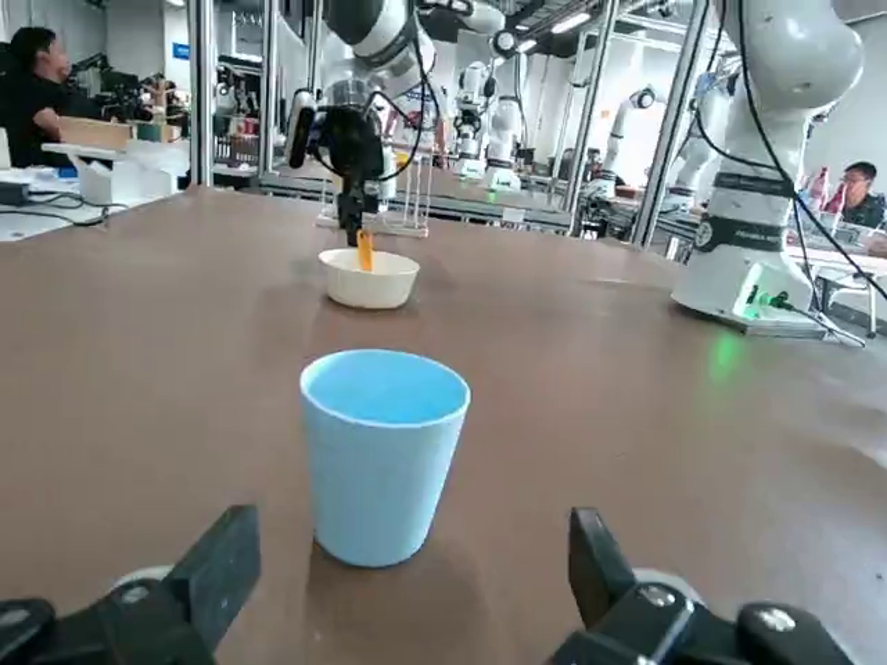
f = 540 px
The span of the light-blue cup at column 365, row 485 from edge to edge is 62 millimetres.
In real life, the light-blue cup at column 365, row 485 is about 104 millimetres long.
The light-blue cup at column 365, row 485 lies at roughly 225 millimetres from the camera.
